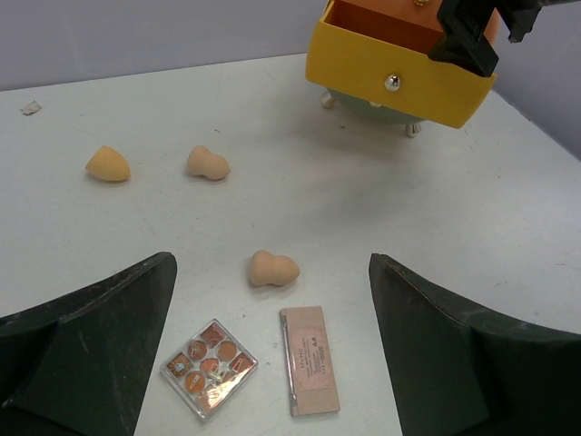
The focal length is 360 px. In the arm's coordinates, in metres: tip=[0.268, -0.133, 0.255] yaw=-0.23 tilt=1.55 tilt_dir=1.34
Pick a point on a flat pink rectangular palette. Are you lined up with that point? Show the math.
Flat pink rectangular palette: pixel (310, 360)
Going straight down, the gripper lands at: (238, 394)
Gap right in the image ≈ 0.069 m
Gap up in the image ≈ 0.033 m
Image right, in the arm's axes = (cos(yaw), sin(yaw)) = (cos(-0.23), sin(-0.23)) = (0.974, -0.228)
Image up, in the arm's axes = (-sin(yaw), cos(yaw)) = (0.228, 0.974)
Move = gap right × image right + gap up × image up = 0.069 × (0.974, -0.228) + 0.033 × (0.228, 0.974) = (0.075, 0.016) m
Goal = tip + move = (0.268, -0.133) + (0.075, 0.016) = (0.343, -0.117) m
Distance to move = √(0.075² + 0.016²) = 0.077 m
Lined up (within 0.02 m)? 0.077 ≥ 0.02, so no
